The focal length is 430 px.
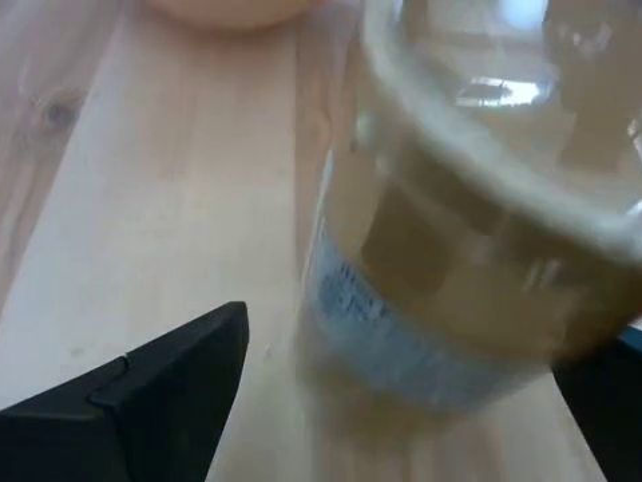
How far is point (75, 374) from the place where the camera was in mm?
133

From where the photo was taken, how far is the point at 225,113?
20.4 cm

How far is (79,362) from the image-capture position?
0.135 meters

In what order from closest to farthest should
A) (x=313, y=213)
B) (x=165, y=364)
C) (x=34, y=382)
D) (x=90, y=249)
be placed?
(x=165, y=364) < (x=34, y=382) < (x=90, y=249) < (x=313, y=213)

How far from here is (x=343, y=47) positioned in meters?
0.248

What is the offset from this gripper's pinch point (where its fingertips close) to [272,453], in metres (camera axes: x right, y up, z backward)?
(-0.035, -0.042, -0.019)

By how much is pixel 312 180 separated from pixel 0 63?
0.144m

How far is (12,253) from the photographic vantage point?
15.2cm

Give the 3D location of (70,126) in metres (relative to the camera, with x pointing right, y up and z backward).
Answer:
(-0.102, 0.047, -0.186)

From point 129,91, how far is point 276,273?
11.3 centimetres

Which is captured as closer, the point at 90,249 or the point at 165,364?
the point at 165,364

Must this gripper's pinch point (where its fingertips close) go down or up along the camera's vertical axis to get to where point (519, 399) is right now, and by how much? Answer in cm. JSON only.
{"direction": "down", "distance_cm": 3.5}

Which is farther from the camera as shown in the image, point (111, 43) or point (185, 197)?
point (111, 43)

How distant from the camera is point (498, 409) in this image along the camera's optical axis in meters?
0.142

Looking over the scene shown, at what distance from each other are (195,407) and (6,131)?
0.157 m

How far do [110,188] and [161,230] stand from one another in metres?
0.028

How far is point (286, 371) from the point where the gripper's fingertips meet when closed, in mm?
50

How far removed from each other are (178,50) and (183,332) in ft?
0.601

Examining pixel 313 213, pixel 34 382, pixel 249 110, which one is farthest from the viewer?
pixel 249 110

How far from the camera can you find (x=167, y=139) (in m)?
0.190

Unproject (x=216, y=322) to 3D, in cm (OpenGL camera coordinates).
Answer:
(-2.2, -1.7, -9.2)

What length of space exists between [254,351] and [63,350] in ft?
0.184

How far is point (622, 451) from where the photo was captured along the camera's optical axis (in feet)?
0.243

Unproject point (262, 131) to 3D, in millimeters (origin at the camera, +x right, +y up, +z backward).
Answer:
(-26, 50, -201)

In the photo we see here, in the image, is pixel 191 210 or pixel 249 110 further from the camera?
pixel 249 110

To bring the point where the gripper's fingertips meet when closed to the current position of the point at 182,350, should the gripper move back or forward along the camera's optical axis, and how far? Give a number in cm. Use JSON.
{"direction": "back", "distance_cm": 2.9}

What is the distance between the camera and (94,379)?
0.226 feet
